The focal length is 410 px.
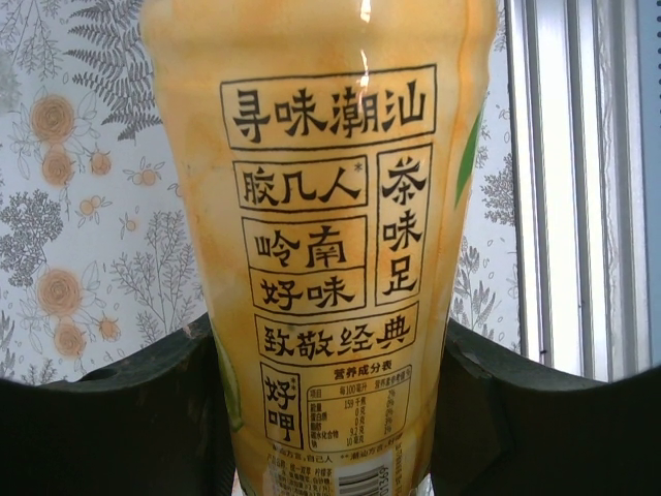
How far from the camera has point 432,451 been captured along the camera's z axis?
103 mm

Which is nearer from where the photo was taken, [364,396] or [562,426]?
[562,426]

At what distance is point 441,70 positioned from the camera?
0.06 meters

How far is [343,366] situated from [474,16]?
62 mm

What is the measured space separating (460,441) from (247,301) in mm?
55

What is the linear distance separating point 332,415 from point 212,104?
0.195 ft

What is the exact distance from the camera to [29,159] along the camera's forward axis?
0.34 metres

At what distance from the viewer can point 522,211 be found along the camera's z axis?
30.6 centimetres

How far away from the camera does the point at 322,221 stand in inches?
2.46

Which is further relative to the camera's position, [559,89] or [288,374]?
[559,89]

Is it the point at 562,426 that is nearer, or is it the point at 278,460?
the point at 562,426

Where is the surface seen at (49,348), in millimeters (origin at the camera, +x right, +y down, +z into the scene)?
(-241, 87, 347)

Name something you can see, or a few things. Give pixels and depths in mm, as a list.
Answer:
- labelled bottle [331, 207]: 62 mm

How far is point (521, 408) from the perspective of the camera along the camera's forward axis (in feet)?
0.20

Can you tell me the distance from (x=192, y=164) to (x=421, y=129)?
0.04 meters

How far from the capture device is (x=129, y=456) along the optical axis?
60mm

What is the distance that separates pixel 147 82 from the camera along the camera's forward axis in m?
0.33

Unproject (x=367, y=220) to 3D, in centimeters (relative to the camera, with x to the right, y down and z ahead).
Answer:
(0.6, -0.4, 6.4)
